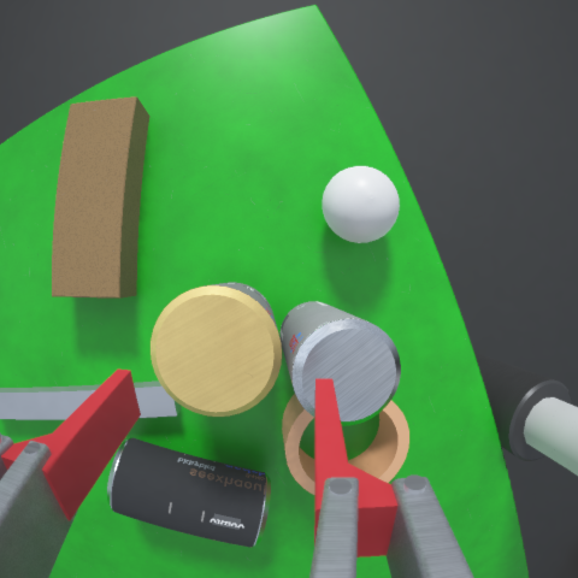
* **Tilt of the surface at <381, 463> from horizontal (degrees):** 90°
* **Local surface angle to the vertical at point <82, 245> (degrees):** 90°
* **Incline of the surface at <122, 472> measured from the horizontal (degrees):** 37°
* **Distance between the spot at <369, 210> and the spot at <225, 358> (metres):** 0.139m
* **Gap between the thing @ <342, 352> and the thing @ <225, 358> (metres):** 0.005m
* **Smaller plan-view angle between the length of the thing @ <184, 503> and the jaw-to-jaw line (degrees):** 15°
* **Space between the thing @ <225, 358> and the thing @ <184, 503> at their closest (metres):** 0.076m
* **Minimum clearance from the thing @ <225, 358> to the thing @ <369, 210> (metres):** 0.071m
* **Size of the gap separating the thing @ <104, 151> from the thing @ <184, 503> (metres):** 0.112m
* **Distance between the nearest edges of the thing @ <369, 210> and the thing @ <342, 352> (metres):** 0.050m
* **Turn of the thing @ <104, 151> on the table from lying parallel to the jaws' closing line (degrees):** 89°
